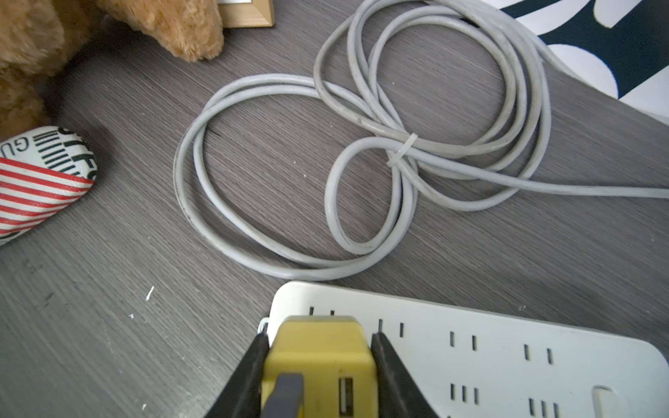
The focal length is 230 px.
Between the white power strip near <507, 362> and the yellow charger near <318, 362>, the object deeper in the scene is the white power strip.
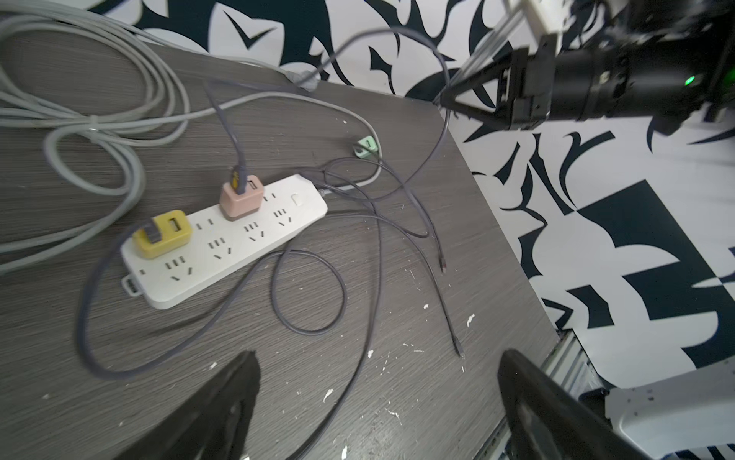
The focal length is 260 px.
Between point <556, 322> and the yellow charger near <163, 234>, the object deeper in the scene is point <556, 322>.
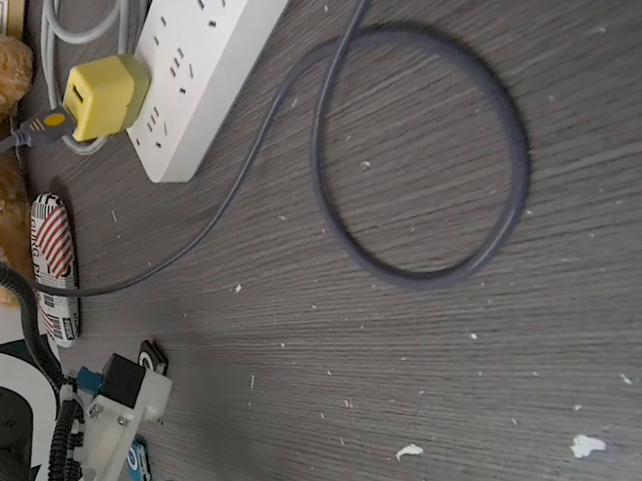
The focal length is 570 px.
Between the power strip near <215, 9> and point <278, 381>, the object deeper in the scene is point <278, 381>.
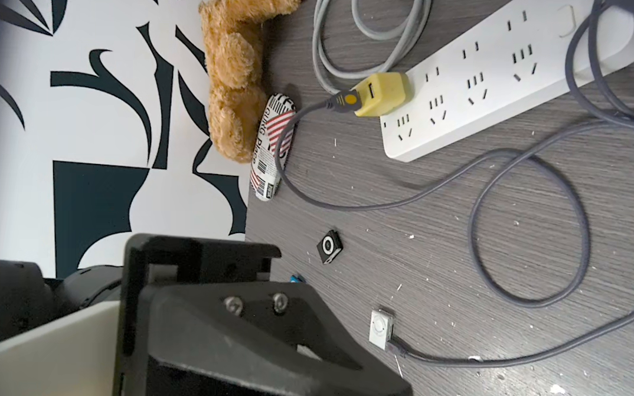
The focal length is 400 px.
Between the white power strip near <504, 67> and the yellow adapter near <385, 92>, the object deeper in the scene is the yellow adapter.
